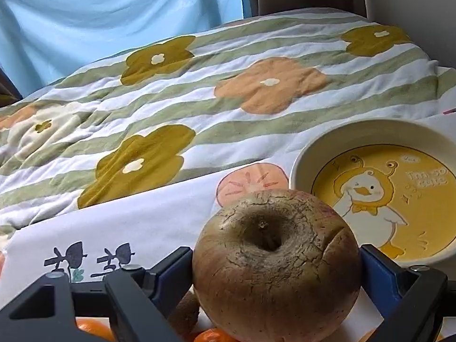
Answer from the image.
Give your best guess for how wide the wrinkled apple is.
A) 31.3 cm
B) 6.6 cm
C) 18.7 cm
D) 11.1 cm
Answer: B
